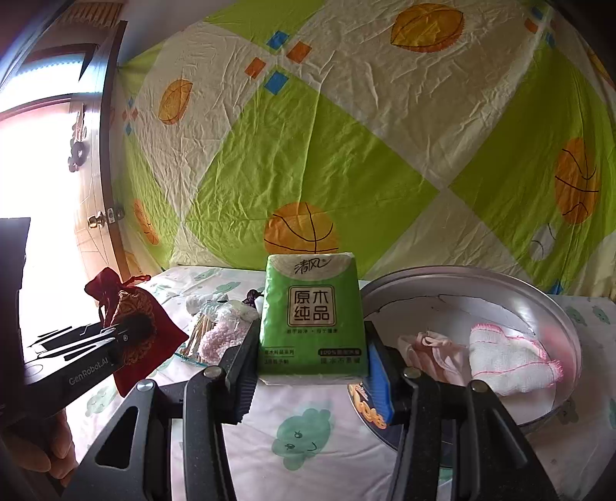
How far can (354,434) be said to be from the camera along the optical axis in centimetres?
16.2

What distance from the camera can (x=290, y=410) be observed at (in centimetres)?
19.4

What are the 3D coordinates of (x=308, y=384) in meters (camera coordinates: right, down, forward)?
(-0.001, 0.055, 0.100)

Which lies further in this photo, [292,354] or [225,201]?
[225,201]

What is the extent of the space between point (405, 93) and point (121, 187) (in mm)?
932

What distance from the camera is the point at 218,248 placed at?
526mm

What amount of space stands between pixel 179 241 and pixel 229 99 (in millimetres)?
396

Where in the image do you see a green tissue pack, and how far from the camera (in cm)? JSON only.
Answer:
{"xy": [312, 316], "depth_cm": 10.6}

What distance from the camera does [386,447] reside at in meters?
0.143

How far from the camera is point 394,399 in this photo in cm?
6.7

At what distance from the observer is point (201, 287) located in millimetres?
489

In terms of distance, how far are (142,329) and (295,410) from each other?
0.511 feet

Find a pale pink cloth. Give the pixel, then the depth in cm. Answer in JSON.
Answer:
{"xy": [431, 347], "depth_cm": 20.9}

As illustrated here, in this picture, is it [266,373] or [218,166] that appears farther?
[218,166]

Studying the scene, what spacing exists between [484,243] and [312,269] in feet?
1.197

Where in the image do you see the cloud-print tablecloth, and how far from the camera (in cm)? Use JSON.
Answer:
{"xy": [308, 436], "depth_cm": 16.5}

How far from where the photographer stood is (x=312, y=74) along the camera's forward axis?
29.8cm

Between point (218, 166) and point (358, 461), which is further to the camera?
point (218, 166)

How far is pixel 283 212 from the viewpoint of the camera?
0.418 meters

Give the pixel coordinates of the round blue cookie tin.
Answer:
(566, 335)

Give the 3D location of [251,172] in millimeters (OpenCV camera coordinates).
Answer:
(-110, -171, 406)
